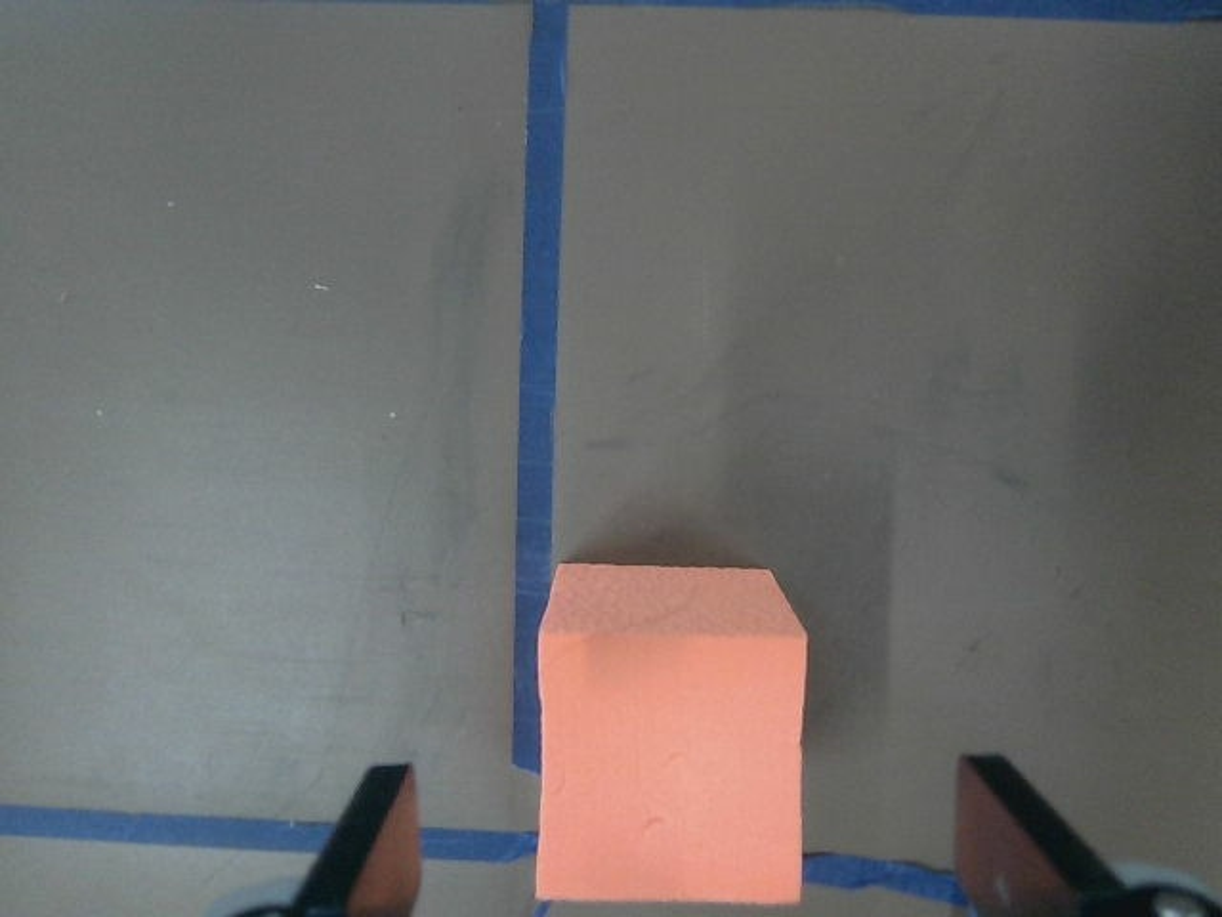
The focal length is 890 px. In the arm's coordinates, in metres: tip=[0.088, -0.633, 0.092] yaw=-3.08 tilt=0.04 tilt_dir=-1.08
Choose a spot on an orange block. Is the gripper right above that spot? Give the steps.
Orange block: pixel (673, 667)
Spot straight below the gripper: (673, 716)
Error right in the picture ≈ 0.000 m
Error up in the picture ≈ 0.011 m
Picture right, in the arm's axes = (cos(yaw), sin(yaw)) = (cos(-3.08), sin(-3.08)) = (-0.998, -0.062)
Picture up, in the arm's axes = (-sin(yaw), cos(yaw)) = (0.062, -0.998)
Move = error right × picture right + error up × picture up = 0.000 × (-0.998, -0.062) + 0.011 × (0.062, -0.998) = (0.001, -0.011) m
New position = tip + move = (0.088, -0.633) + (0.001, -0.011) = (0.089, -0.644) m
Length of the move = √(0.001² + (-0.011)²) = 0.011 m
Lined up (within 0.02 m)? 0.011 < 0.02, so yes
